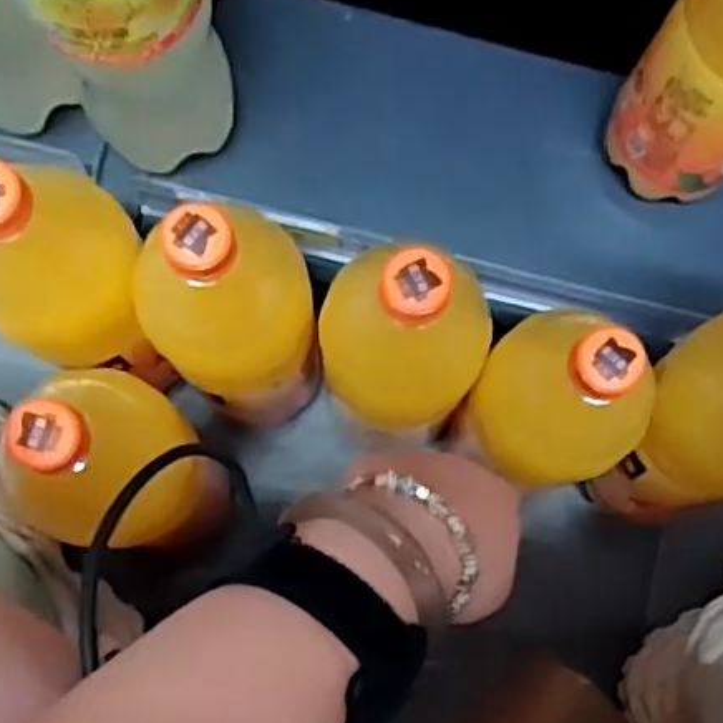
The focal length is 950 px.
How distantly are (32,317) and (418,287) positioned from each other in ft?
0.655

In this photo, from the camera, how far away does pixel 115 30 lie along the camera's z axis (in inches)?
17.62

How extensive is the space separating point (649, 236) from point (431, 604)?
40.4 cm

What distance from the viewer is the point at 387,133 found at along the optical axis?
626 mm

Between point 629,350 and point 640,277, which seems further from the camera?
point 640,277

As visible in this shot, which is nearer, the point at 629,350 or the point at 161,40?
the point at 629,350

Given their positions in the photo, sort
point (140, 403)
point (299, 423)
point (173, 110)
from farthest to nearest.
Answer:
point (299, 423) → point (173, 110) → point (140, 403)

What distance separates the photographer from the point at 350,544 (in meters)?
0.288

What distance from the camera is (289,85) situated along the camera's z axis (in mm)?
622

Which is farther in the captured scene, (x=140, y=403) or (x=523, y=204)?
(x=523, y=204)

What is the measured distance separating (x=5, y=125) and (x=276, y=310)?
0.757 ft

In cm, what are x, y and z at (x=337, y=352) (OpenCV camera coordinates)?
(-1.2, -0.4, 48.3)

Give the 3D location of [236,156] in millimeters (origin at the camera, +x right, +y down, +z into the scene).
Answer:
(-77, -125, 612)

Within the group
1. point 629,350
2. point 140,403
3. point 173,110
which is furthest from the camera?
point 173,110

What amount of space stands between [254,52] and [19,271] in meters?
0.244

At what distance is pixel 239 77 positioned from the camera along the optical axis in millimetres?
618

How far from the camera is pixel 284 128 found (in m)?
0.620

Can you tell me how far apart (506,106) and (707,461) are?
27.1cm

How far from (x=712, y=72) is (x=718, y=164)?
3.76 inches

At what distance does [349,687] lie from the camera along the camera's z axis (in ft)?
0.845

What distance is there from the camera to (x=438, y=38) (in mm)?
629

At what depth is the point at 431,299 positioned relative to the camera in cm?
40.3

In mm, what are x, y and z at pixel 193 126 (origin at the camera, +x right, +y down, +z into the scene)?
(-98, -136, 585)
